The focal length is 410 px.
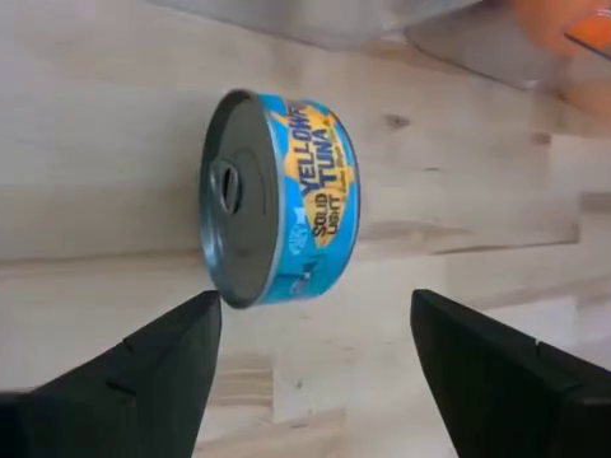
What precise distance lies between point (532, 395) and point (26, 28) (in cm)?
20.5

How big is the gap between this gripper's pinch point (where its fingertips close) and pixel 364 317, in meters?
0.14

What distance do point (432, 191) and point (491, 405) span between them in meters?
0.20

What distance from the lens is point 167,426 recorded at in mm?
67

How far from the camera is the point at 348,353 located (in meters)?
0.24

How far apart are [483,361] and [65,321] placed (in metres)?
0.17

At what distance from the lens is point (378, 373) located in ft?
0.84

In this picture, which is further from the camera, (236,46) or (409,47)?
(409,47)

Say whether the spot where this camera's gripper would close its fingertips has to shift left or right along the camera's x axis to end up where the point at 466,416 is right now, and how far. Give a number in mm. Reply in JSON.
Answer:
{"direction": "right", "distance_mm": 29}

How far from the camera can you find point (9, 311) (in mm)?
161

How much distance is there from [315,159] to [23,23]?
0.13 meters

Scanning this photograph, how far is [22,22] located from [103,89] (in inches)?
1.49

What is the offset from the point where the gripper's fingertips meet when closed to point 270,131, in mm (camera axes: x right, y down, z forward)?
(-15, -51, 21)

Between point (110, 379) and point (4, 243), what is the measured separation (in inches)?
5.40

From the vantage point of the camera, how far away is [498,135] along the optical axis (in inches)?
11.67

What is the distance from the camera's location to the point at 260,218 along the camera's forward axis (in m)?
0.14

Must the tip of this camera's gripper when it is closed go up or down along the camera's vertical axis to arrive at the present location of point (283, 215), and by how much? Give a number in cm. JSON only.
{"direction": "up", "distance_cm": 2.4}

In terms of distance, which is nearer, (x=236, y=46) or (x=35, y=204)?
(x=35, y=204)

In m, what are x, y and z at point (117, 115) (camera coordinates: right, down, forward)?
(-0.083, -0.050, 0.177)

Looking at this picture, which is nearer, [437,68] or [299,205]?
[299,205]

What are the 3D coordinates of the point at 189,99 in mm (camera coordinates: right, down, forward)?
(-55, -61, 191)

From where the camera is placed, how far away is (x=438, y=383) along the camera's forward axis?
0.10 m

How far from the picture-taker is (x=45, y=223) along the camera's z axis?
165 mm

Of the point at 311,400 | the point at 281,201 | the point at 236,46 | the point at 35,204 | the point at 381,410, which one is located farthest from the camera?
the point at 381,410

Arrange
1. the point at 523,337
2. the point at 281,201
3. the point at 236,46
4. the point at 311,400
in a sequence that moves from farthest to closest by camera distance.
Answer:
the point at 311,400 > the point at 236,46 > the point at 281,201 > the point at 523,337

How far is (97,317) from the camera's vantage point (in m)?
0.18

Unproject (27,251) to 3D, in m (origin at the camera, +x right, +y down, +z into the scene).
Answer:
(-0.115, 0.009, 0.163)
